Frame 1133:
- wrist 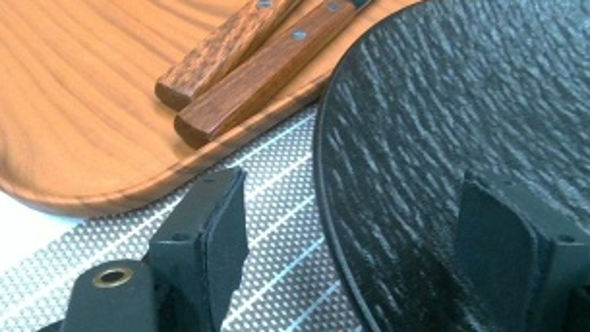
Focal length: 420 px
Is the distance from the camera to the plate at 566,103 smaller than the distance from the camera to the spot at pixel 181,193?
No.
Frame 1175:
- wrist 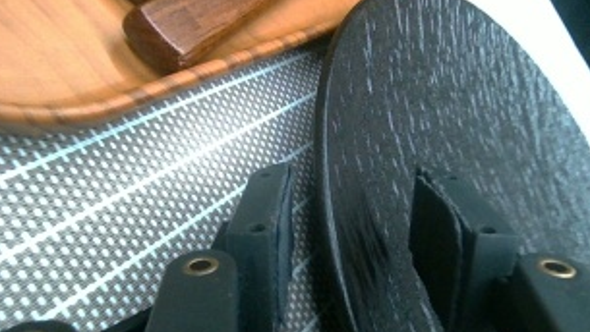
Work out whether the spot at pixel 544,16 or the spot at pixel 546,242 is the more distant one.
The spot at pixel 544,16.
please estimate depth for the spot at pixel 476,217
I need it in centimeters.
Approximately 7.3 centimeters.
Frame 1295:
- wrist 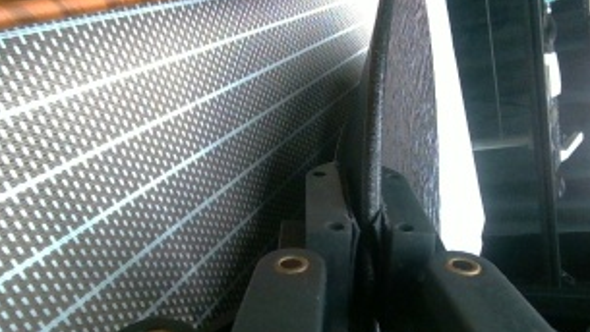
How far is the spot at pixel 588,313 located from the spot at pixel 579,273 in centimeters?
Approximately 24.0 centimeters.
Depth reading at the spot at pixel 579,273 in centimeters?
Approximately 136.1 centimeters.
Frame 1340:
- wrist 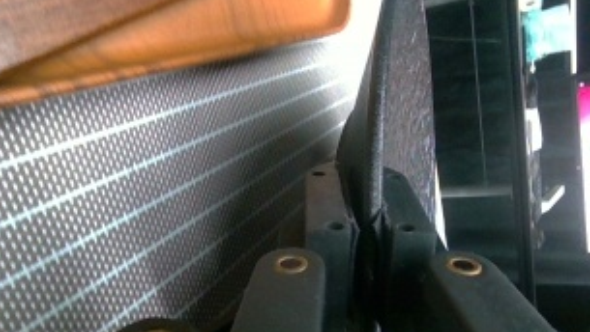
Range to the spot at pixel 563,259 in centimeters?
Approximately 147.9 centimeters.
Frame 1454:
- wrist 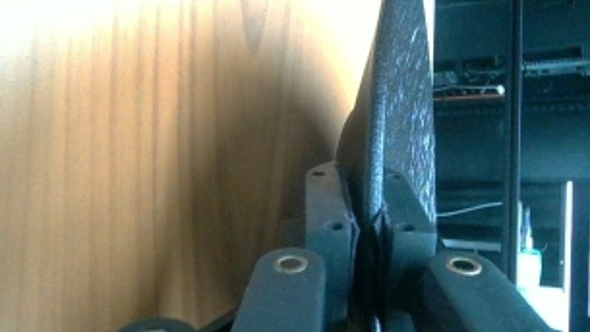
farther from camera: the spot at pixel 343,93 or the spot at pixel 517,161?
The spot at pixel 517,161.
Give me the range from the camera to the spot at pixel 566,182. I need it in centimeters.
Approximately 143.4 centimeters.
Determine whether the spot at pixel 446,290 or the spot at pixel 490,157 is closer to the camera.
The spot at pixel 446,290.
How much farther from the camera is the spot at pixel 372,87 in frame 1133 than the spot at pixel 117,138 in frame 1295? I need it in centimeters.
4.1 centimeters.
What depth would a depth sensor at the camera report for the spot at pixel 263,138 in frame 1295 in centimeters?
Approximately 14.4 centimeters.
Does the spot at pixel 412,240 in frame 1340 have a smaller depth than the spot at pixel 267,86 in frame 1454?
Yes.
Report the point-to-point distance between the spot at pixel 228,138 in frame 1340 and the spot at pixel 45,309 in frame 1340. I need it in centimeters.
Approximately 8.9 centimeters.
